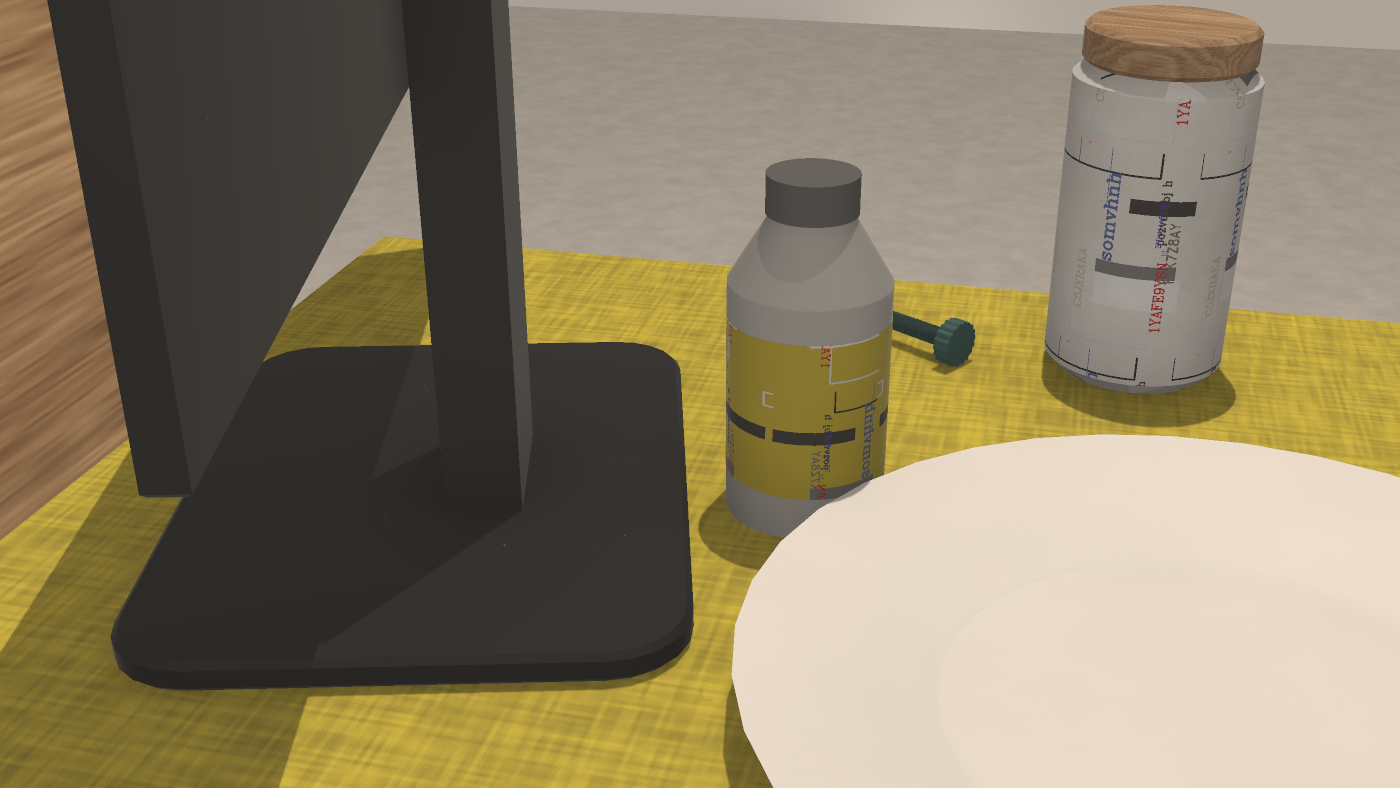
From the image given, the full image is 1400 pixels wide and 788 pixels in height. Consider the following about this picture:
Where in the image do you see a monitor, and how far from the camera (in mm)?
[350,433], 555 mm

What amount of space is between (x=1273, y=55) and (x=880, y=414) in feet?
14.623

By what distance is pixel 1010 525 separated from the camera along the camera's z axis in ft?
1.620

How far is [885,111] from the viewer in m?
3.992

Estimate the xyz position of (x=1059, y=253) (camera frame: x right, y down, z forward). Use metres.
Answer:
(0.142, -0.055, 0.606)

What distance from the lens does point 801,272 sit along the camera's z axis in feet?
1.552

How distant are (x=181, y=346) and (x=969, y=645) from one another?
0.912 feet

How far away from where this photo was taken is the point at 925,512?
0.492 meters

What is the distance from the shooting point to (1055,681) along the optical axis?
430 mm

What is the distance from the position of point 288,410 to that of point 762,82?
3807 millimetres

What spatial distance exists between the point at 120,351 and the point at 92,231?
1.8 centimetres

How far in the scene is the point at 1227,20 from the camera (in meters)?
0.573

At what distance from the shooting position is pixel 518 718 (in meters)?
0.423

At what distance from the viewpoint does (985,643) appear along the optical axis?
1.466 ft

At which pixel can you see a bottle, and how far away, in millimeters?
(806, 350), 477 millimeters

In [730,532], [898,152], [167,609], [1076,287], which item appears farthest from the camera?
[898,152]

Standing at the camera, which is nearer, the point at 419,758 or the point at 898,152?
the point at 419,758

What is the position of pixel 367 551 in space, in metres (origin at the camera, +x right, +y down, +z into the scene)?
(-0.104, 0.049, 0.482)

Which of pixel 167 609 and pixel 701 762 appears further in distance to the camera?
pixel 167 609
